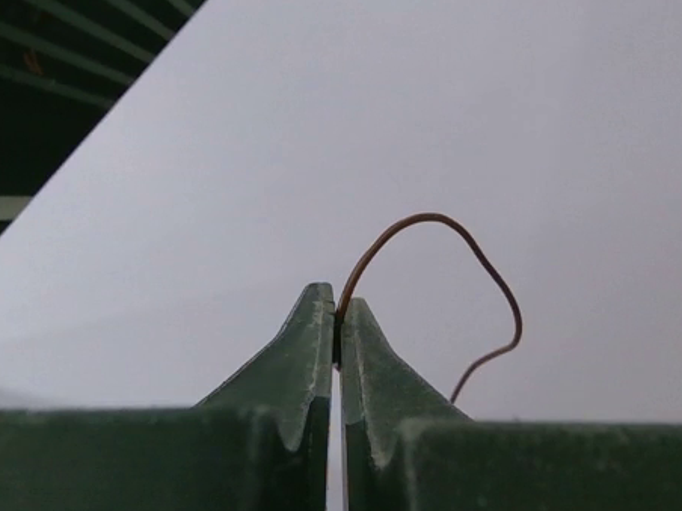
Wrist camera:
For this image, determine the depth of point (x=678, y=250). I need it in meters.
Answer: about 0.617 meters
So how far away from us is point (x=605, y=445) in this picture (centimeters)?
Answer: about 3.4 centimeters
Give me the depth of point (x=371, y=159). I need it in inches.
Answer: about 24.5 inches
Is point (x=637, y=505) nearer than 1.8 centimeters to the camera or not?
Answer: no
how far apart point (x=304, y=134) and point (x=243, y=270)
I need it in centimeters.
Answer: about 14.5 centimeters
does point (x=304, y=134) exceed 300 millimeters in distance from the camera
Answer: yes
